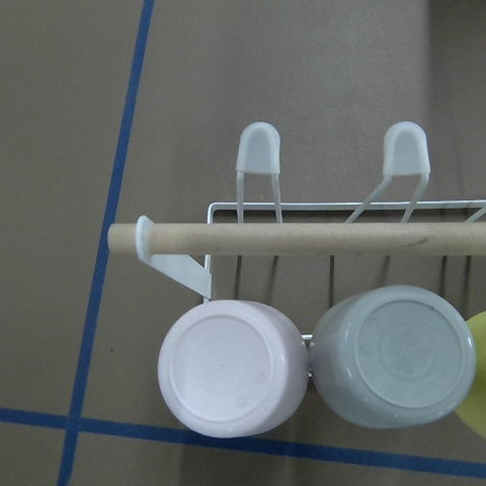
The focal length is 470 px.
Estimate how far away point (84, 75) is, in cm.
42.3
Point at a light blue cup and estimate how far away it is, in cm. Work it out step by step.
Location: (393, 356)
Endpoints: (381, 289), (404, 425)
Apparent span = √((404 − 381)² + (425 − 289)²) = 138 px
Actual span ≈ 5.6 cm
Distance from the camera = focal length × actual span ÷ apparent span = 470 × 5.6 ÷ 138 = 19.1 cm
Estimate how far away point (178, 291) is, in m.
0.369
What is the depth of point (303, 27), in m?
0.413
